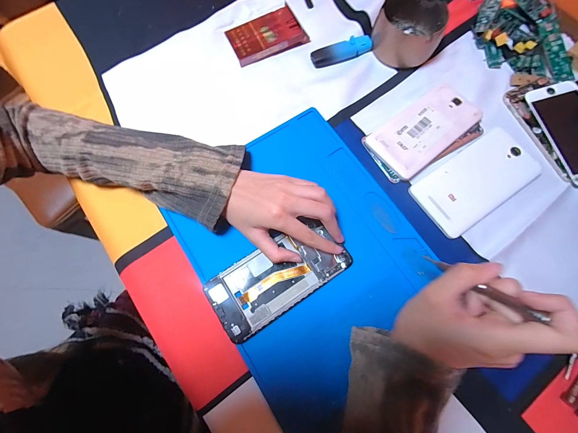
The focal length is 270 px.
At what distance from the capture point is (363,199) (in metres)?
0.316

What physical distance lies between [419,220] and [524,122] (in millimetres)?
196

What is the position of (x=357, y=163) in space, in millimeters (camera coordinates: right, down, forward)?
(84, -64, 330)

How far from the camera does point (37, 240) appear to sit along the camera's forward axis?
88.0cm

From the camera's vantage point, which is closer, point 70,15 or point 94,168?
point 94,168

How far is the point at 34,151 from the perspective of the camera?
28.1cm

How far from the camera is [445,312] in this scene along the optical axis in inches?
7.81

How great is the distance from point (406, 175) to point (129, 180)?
307mm

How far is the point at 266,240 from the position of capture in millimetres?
277

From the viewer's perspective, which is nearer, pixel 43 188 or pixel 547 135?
pixel 547 135

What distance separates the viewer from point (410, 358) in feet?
0.707

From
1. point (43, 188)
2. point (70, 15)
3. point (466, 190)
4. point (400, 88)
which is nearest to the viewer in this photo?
point (466, 190)

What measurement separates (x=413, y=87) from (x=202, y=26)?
12.26 inches

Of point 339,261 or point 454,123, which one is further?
point 454,123

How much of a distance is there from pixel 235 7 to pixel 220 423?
52.8 centimetres

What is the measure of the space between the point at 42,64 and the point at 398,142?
55.3 centimetres

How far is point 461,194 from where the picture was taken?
31.2 centimetres

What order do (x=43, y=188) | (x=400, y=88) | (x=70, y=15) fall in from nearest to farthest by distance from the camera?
(x=400, y=88) < (x=70, y=15) < (x=43, y=188)

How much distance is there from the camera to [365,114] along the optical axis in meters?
0.348

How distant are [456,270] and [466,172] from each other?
6.53 inches

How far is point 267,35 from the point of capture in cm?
37.0

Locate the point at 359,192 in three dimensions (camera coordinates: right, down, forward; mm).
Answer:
(84, -28, 320)

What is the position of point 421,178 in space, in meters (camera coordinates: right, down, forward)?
(0.156, -0.045, 0.319)
